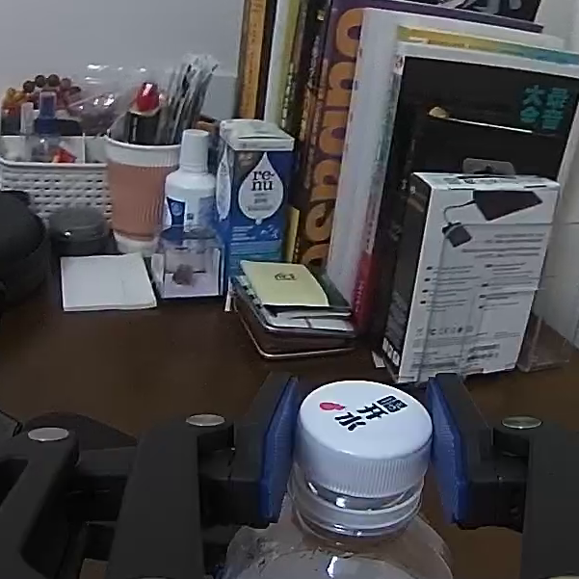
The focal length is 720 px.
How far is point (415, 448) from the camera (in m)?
0.124
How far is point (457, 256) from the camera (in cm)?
47.0
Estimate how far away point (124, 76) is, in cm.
69.7
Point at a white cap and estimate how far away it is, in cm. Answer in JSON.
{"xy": [363, 435], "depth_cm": 12.5}
